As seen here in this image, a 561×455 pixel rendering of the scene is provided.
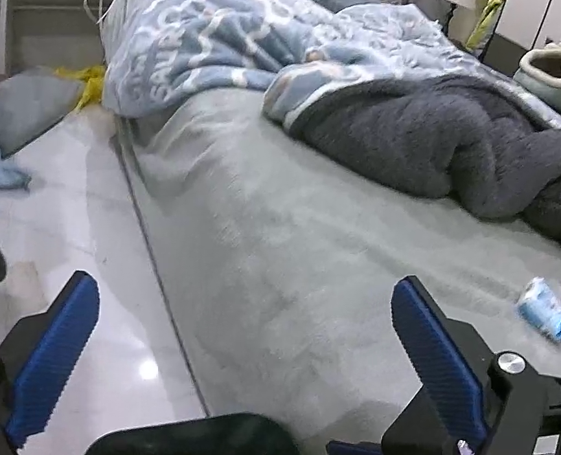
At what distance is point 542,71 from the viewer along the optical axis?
1646 millimetres

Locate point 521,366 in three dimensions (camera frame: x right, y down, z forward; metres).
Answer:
(0.056, 0.034, 0.076)

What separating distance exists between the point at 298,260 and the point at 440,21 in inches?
97.67

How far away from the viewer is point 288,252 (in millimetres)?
415

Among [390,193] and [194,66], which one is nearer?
[390,193]

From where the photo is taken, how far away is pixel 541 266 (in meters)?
0.47

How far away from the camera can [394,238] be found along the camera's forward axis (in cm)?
42.3

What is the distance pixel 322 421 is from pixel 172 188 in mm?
469

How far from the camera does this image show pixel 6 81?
105.8 cm

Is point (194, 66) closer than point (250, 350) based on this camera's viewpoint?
No

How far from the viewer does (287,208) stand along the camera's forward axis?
445 mm

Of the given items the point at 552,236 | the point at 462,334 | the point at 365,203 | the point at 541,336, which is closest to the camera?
the point at 462,334

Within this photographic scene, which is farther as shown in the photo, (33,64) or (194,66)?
(33,64)

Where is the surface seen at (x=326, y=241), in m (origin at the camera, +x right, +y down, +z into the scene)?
(0.048, 0.015, 0.408)

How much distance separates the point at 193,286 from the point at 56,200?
56.2cm

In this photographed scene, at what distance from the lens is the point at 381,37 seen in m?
1.34

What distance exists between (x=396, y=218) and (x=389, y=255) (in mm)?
74

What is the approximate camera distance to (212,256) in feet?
1.72

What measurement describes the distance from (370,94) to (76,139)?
98.5 centimetres

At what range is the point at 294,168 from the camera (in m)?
0.49

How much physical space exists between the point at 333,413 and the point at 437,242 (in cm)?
22.7

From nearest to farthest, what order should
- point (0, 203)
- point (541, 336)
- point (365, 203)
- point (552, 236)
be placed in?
point (541, 336), point (365, 203), point (552, 236), point (0, 203)

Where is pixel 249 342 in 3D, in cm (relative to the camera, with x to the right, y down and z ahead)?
(-3.3, 13.1, 43.7)
